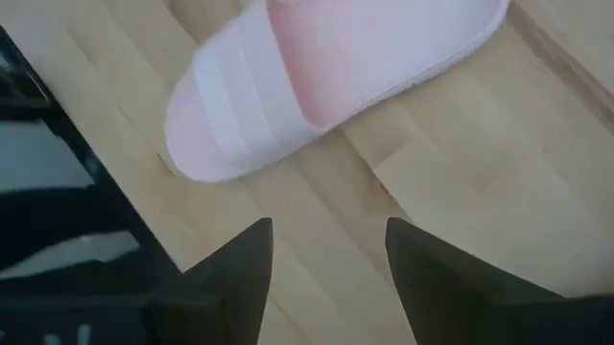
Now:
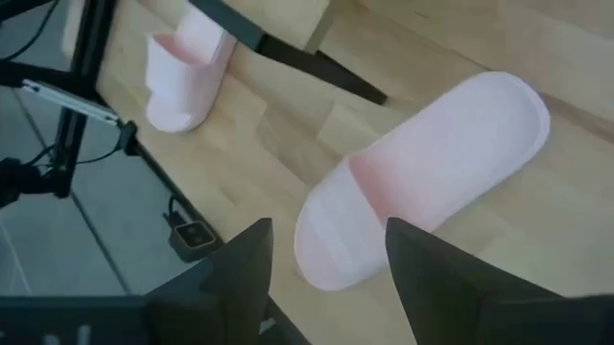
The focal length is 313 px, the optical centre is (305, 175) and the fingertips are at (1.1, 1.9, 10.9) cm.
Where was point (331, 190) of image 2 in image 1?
[232, 37]
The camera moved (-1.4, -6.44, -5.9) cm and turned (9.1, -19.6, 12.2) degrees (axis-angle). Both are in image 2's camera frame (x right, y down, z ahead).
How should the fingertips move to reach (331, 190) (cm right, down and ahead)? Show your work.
Match in image 1: (232, 37)
Lens distortion: small
Without the rotation = (232, 37) rotated by (-9.1, 19.6, -12.2) degrees = (321, 102)
Parallax in y = 102 − 190 = -88 px
Pixels from centre = 102 − 175 = -73 px
Depth = (focal length × move down − pixels from centre × move ahead) ÷ parallax = (313 × (-6.44) − (-73) × (-5.9)) ÷ (-88) = (-2015.72 − 430.7) ÷ (-88) = -2446.42 ÷ (-88) = 27.8 cm
Right of the camera = (x − centre x) × depth ÷ focal length = (331 − 305) × 27.8 ÷ 313 = 2.3 cm
Down from the camera = (y − centre y) × depth ÷ focal length = (190 − 175) × 27.8 ÷ 313 = 1.3 cm
From the fingertips = (right, down, depth) − fingertips = (2.3, 1.3, 27.8) − (1.1, 1.9, 10.9) = (1.2, -0.6, 16.9) cm
Would closing now pinch that exact spot? no
